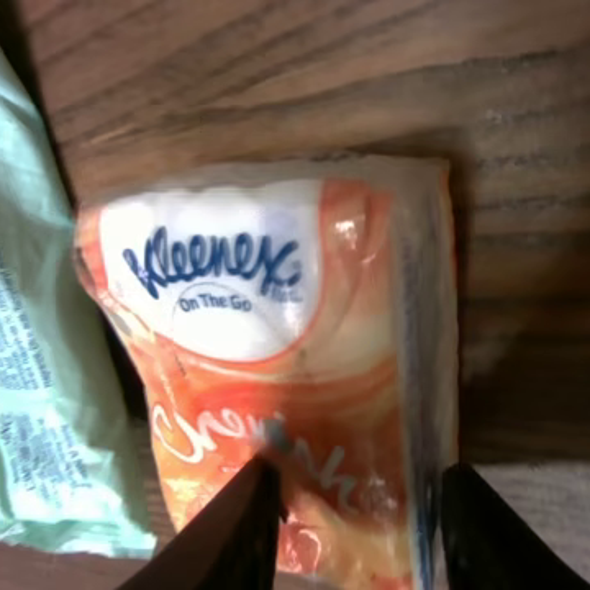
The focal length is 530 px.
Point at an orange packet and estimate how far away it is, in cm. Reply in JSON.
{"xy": [266, 269], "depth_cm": 7.2}
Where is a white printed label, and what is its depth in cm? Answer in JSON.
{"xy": [212, 253], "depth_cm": 7.4}
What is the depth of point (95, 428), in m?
0.115
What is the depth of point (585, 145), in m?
0.074
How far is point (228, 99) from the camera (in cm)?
9.2
